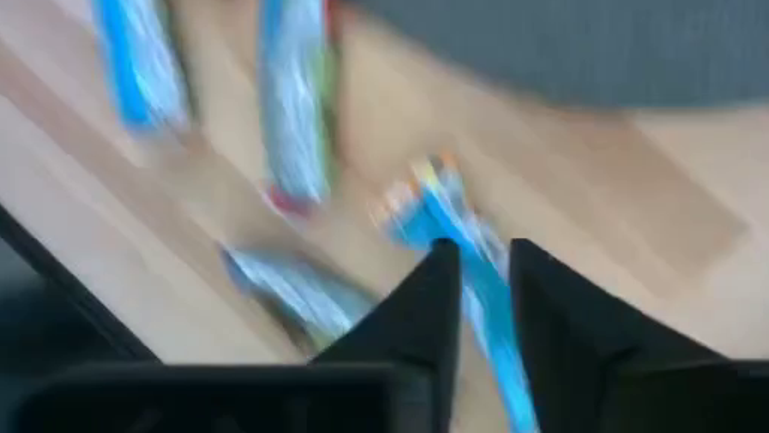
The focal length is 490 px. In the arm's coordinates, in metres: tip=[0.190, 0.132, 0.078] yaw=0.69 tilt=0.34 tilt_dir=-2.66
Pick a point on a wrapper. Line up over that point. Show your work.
Wrapper: pixel (148, 86)
Where the gripper would land: (553, 166)
Offset right in the image ~ -0.173 m
Offset up in the image ~ 0.030 m
Image right, in the arm's axes = (cos(yaw), sin(yaw)) = (cos(0.69), sin(0.69)) = (0.771, 0.637)
Image up, in the arm's axes = (-sin(yaw), cos(yaw)) = (-0.637, 0.771)
Move = offset right * image right + offset up * image up = -0.173 * (0.771, 0.637) + 0.030 * (-0.637, 0.771) = (-0.152, -0.087) m
New position = tip + move = (0.190, 0.132) + (-0.152, -0.087) = (0.038, 0.045) m
Length of the move = sqrt((-0.152)**2 + (-0.087)**2) = 0.175 m
Already lined up (within 0.02 m)? 0.175 >= 0.02, so no
